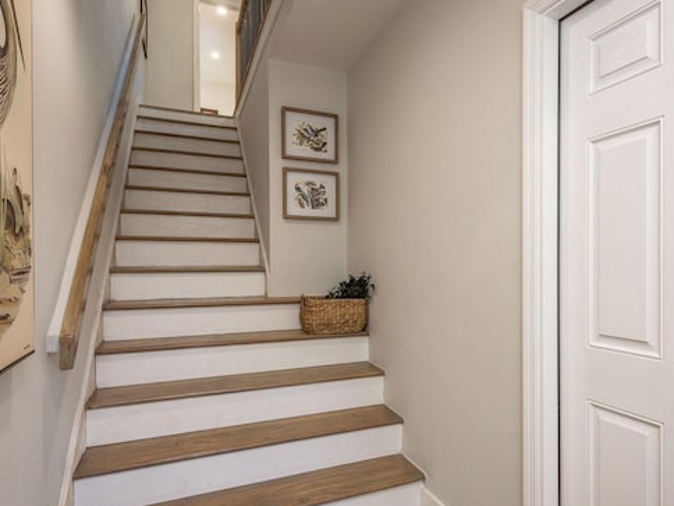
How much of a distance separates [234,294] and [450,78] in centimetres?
183

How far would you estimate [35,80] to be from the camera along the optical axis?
4.18 feet

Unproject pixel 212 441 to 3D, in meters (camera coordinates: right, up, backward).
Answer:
(-0.53, -0.82, -1.84)

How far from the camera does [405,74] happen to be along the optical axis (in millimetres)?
2061

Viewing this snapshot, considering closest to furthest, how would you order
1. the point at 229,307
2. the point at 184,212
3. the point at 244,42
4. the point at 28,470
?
the point at 28,470 → the point at 229,307 → the point at 184,212 → the point at 244,42

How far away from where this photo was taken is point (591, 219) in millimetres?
1137

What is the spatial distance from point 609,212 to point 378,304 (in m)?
1.43

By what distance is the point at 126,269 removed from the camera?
2570 millimetres

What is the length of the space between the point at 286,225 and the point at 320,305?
646mm

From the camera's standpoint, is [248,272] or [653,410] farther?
[248,272]

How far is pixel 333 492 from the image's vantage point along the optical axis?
1.73m

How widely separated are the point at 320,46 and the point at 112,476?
2.37 m

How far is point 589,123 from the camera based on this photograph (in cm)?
115

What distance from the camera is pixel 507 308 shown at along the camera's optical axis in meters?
1.36

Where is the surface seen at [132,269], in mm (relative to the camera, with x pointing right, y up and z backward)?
(-1180, -104, -2578)

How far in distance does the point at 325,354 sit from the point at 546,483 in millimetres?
1385

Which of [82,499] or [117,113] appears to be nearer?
[82,499]

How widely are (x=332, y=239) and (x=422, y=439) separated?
143cm

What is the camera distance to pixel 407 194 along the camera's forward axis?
2038mm

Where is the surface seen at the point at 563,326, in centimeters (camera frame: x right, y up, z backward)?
(71, -23, -122)

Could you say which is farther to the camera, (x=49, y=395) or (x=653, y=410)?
(x=49, y=395)

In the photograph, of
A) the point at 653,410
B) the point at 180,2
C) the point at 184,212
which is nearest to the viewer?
the point at 653,410

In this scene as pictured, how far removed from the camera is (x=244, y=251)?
3039mm
